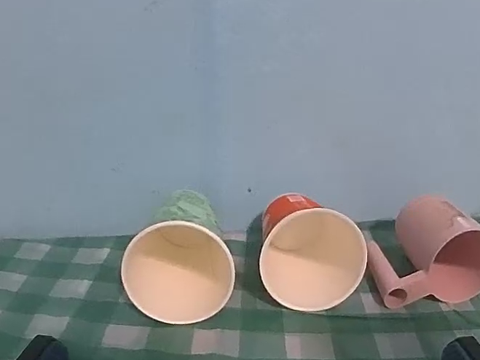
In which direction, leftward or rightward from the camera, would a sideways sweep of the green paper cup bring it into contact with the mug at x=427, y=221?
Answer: rightward
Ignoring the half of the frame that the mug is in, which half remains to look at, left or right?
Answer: left
